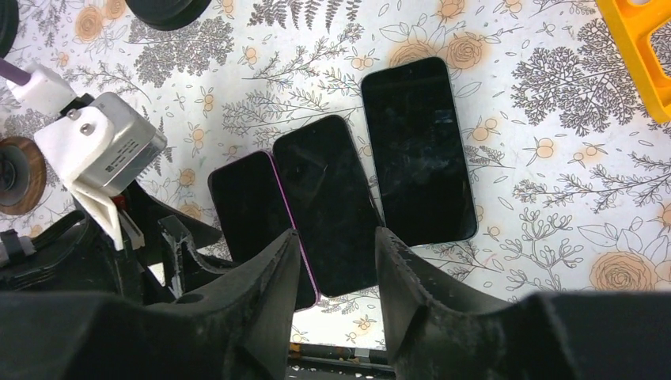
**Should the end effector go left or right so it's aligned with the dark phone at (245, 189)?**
left

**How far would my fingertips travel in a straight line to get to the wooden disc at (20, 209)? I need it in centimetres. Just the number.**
45

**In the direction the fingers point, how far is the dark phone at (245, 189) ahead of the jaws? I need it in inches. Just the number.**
5

